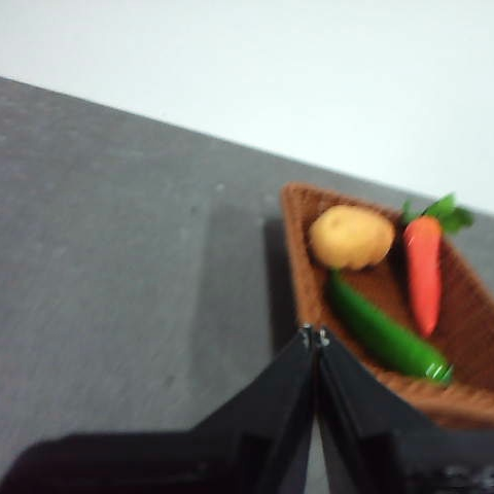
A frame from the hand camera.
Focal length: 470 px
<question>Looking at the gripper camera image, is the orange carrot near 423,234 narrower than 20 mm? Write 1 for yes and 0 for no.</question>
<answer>0</answer>
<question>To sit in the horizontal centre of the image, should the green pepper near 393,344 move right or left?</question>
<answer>Left.</answer>
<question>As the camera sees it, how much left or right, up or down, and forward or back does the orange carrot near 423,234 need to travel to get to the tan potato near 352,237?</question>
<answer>Left by 78 mm, down by 4 mm and back by 46 mm.</answer>
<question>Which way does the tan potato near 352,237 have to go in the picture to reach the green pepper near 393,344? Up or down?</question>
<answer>Down.</answer>
